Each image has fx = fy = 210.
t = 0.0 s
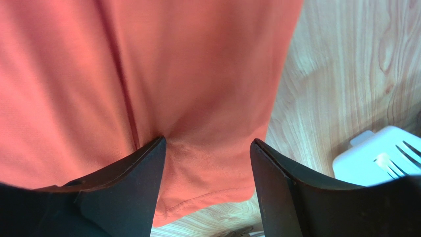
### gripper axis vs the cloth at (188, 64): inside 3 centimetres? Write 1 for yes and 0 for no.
0

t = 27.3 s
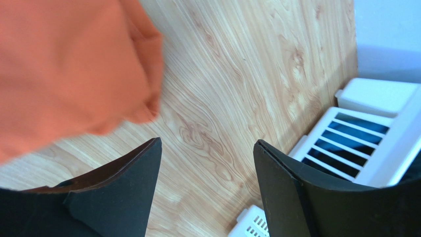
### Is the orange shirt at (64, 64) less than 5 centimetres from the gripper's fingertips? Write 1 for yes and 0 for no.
0

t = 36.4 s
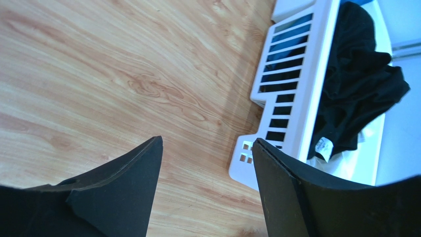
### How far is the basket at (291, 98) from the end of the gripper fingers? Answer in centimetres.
20.4 centimetres

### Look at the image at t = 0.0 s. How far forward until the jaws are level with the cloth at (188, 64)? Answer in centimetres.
2.0 centimetres

